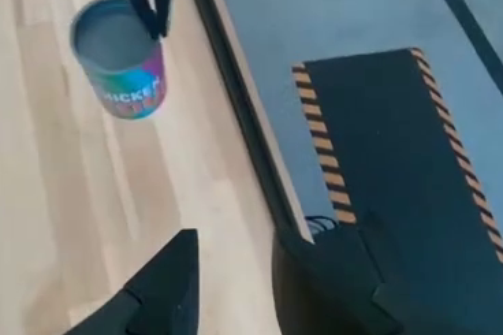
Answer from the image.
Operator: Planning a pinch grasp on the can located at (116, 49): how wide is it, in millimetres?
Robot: 55 millimetres
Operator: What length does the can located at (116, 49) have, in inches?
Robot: 3.7 inches
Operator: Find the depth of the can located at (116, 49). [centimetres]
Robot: 31.9 centimetres
